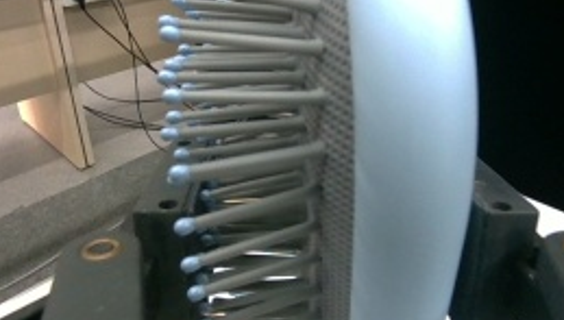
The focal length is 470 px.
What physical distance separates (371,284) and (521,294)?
0.03 m

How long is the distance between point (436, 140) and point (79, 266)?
52mm

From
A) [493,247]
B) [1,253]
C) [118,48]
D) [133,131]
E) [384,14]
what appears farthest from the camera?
[133,131]

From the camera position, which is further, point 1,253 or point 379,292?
point 1,253

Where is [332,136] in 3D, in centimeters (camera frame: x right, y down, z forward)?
(0.8, -0.4, 7.2)

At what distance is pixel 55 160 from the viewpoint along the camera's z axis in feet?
5.97

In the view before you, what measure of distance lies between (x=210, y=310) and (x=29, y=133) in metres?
2.19

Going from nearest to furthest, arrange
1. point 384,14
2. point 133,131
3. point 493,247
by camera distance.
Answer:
1. point 384,14
2. point 493,247
3. point 133,131

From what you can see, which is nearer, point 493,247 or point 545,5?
point 493,247

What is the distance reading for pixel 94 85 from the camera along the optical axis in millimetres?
2336

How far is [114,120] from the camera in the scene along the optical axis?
2.09 meters

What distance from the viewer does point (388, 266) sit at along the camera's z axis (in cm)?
6.5

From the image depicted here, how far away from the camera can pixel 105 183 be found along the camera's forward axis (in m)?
1.70

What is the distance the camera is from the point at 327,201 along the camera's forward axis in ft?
0.25

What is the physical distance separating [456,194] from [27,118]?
7.388 ft

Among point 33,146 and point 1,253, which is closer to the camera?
point 1,253

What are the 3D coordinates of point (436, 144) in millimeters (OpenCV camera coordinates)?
(19, -2, 59)

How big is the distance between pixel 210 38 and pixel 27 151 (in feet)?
6.73

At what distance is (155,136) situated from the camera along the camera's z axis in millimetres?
1987

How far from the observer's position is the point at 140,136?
1.99 meters

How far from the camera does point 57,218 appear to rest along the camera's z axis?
5.005ft

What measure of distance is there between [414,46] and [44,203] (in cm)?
174.9

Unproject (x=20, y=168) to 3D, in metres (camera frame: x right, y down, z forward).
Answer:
(-0.991, 0.033, 1.763)
